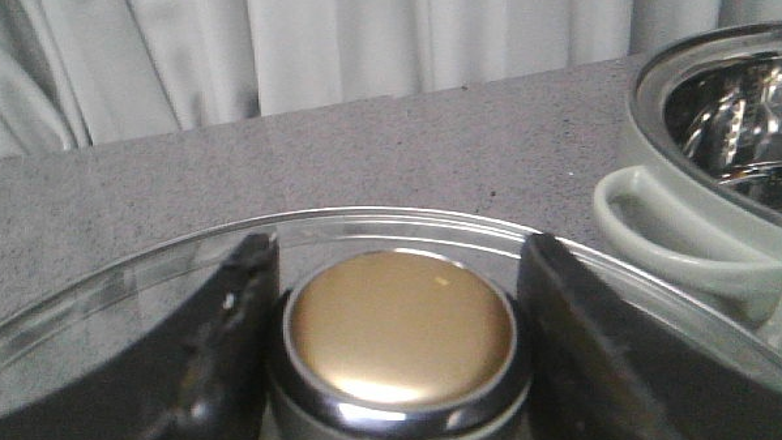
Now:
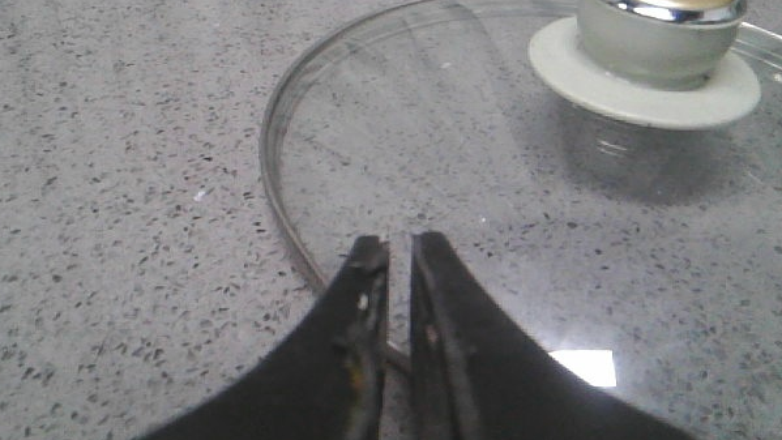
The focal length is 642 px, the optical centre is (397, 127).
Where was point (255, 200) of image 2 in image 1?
out of view
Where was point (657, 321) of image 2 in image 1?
out of view
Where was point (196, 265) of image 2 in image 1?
out of view
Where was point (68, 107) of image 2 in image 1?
out of view
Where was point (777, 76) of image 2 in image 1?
hidden
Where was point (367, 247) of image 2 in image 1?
on the gripper
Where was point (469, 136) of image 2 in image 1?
out of view
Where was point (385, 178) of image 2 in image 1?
out of view
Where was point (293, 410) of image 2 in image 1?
on the gripper
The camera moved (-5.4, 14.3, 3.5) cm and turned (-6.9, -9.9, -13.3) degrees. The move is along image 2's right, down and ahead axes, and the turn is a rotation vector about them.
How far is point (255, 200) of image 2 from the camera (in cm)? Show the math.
In image 1: out of view, so can't triangulate
Estimated depth ≈ 19.8 cm
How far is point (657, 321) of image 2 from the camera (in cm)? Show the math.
In image 1: out of view, so can't triangulate
Estimated depth ≈ 16.7 cm
